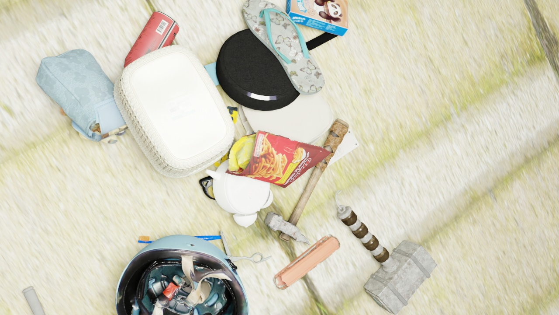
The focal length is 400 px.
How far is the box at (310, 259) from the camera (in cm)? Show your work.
Edge pixels: (276, 286), (336, 238)
Actual span across the view ≈ 18.6 cm
Span in pixels = √((336 - 276)² + (286 - 238)²) = 77 px
Distance = focal length × actual span / span in pixels = 400 × 18.6 / 77 = 96.6 cm
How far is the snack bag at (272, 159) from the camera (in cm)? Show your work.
Edge pixels: (227, 172), (330, 152)
Actual span across the view ≈ 21.9 cm
Span in pixels = √((330 - 227)² + (172 - 152)²) = 105 px
Distance = focal length × actual span / span in pixels = 400 × 21.9 / 105 = 83.4 cm
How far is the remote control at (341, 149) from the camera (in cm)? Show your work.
Edge pixels: (353, 132), (328, 165)
Actual span across the view ≈ 10.2 cm
Span in pixels = √((353 - 328)² + (165 - 132)²) = 41 px
Distance = focal length × actual span / span in pixels = 400 × 10.2 / 41 = 99.5 cm
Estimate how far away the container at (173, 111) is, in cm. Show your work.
Edge pixels: (142, 56), (204, 169)
Actual span across the view ≈ 24.1 cm
Span in pixels = √((204 - 142)² + (169 - 56)²) = 129 px
Distance = focal length × actual span / span in pixels = 400 × 24.1 / 129 = 74.7 cm
